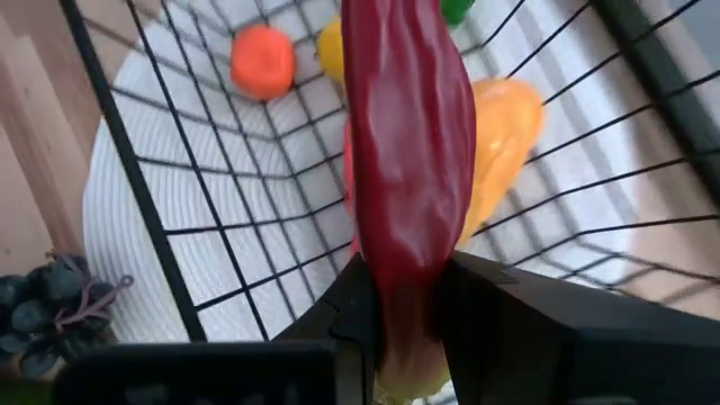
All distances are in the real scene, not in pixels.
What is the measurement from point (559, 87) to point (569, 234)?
100 mm

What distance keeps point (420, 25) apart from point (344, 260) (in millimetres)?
183

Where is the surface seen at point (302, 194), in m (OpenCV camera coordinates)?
(-0.043, -0.007, 0.249)

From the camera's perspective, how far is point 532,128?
0.20 meters

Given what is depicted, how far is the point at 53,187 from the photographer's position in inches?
10.16

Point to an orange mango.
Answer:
(501, 147)

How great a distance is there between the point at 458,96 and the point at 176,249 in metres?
0.23

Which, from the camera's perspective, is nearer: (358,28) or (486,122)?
(358,28)

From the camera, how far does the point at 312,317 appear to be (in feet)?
0.21

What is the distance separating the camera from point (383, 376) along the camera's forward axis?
3.51 inches

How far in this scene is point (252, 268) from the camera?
0.807 ft

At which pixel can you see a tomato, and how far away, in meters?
(264, 61), 0.225 meters

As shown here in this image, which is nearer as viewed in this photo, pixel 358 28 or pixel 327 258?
pixel 358 28

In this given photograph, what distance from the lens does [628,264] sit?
23.7cm

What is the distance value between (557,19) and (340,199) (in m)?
0.20

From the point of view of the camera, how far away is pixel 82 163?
0.26 meters

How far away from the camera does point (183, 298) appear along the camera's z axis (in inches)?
4.72

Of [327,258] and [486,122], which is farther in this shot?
[327,258]

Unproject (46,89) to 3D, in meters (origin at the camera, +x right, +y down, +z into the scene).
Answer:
(-0.234, -0.084, 0.264)
